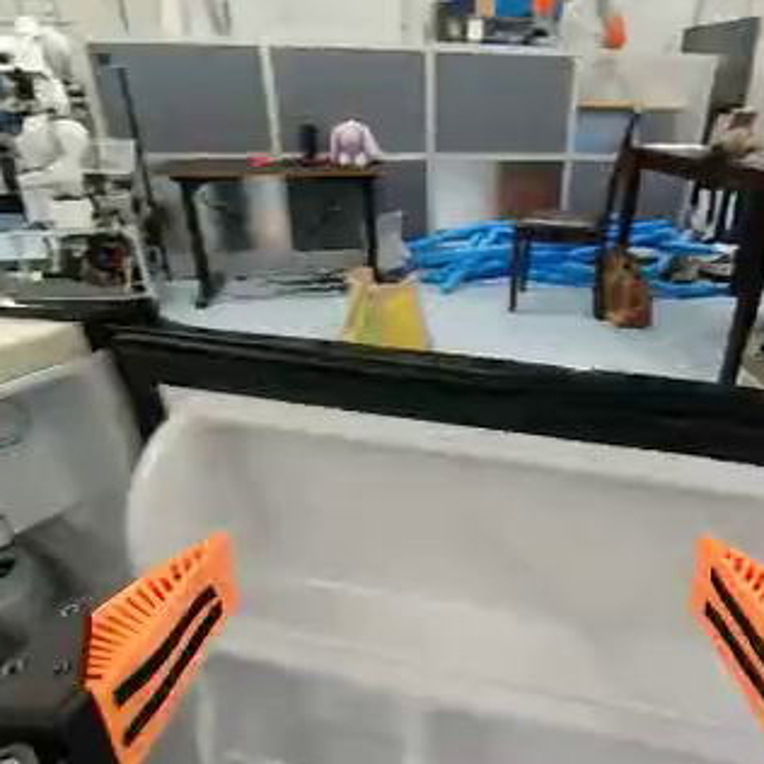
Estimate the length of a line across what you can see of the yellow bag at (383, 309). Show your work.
Actual size ≈ 30.9 cm
Edge pixels: (349, 304), (421, 315)
Size in the image = sqrt((421 - 349)^2 + (315 - 304)^2) = 73 px
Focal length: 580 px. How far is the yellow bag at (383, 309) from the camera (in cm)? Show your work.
Depth = focal length * actual size / size in the image = 580 * 30.9 / 73 = 245.5 cm
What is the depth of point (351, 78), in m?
3.12
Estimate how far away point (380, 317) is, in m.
2.26
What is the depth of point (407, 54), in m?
3.15
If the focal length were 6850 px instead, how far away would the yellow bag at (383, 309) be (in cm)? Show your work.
Depth = focal length * actual size / size in the image = 6850 * 30.9 / 73 = 2899.5 cm
